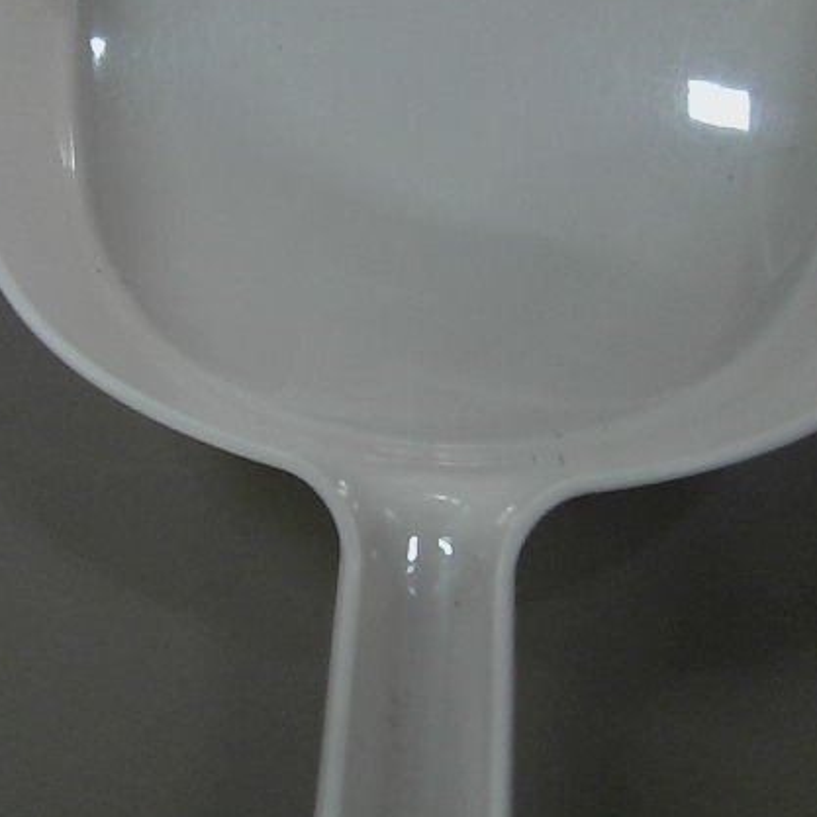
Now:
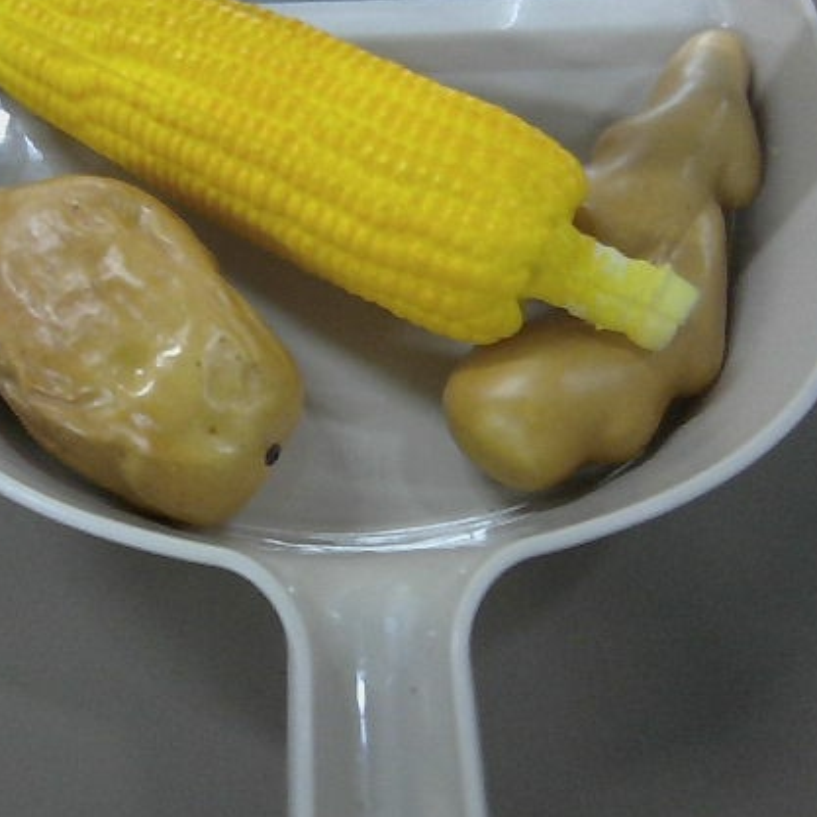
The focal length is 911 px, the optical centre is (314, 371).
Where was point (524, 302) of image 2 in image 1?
moved
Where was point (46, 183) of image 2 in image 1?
moved
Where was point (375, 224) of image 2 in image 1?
moved
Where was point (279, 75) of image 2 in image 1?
moved
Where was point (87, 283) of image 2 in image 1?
moved
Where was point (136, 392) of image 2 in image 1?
moved
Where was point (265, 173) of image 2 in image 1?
moved
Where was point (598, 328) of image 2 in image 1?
moved
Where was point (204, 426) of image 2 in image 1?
moved
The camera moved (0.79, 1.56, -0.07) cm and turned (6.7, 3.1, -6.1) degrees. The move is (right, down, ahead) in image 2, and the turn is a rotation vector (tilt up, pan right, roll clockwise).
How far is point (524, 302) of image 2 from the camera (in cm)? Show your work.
Same point in image 1: it moved, so can't triangulate
Depth ≈ 19.7 cm
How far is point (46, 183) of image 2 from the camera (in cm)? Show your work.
Same point in image 1: it moved, so can't triangulate
Depth ≈ 19.3 cm
